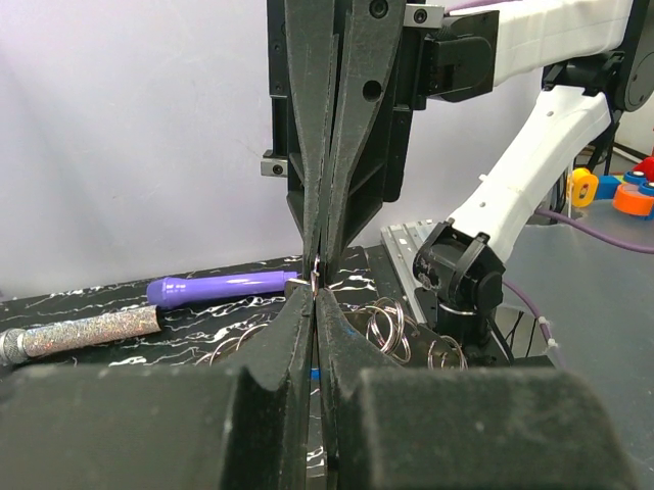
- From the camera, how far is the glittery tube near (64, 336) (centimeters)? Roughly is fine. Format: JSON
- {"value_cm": 56}
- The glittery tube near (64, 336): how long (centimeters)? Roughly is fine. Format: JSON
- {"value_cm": 18}
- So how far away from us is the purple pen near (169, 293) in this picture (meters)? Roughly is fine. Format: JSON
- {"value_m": 0.61}
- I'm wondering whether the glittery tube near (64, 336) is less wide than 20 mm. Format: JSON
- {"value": false}
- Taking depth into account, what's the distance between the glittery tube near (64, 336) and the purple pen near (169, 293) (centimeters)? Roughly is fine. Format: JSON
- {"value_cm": 15}
